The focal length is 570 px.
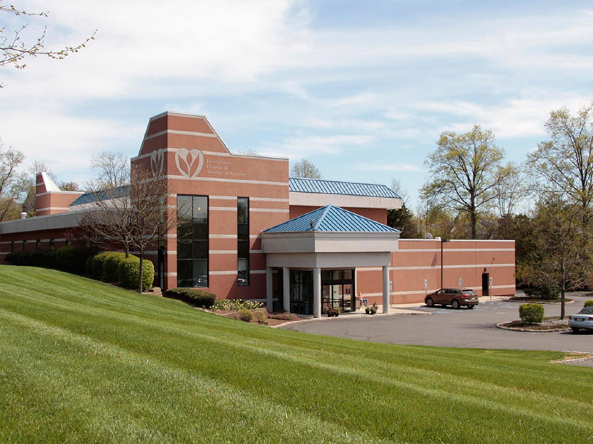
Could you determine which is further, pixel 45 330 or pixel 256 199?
pixel 256 199

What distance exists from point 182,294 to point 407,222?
39.6 metres

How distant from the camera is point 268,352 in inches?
435

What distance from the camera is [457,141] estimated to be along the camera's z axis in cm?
6550

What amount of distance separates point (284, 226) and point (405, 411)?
31265 millimetres

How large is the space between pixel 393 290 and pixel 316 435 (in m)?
40.1

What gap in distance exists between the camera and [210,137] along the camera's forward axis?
37125 millimetres

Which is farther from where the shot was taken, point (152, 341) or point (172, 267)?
point (172, 267)

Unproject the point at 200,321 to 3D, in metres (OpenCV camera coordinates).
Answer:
(-3.28, 3.40, 19.50)

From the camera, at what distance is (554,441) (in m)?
6.83

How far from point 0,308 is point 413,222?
6358cm

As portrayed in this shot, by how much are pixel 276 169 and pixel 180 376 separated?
1266 inches

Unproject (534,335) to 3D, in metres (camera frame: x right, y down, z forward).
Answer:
(11.85, 5.64, 28.50)

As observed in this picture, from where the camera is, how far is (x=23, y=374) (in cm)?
799

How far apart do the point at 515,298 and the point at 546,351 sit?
33.9 meters

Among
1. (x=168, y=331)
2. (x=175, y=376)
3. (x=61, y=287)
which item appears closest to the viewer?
(x=175, y=376)

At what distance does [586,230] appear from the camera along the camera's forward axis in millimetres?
34594

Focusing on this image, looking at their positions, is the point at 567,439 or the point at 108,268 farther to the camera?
the point at 108,268

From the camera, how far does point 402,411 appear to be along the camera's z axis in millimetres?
7441

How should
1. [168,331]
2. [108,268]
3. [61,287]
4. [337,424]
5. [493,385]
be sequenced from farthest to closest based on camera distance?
[108,268], [61,287], [168,331], [493,385], [337,424]

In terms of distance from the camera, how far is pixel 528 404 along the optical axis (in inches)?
350

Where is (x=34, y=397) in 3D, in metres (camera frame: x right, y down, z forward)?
(-3.25, 2.18, 7.09)

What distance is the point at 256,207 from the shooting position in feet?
129
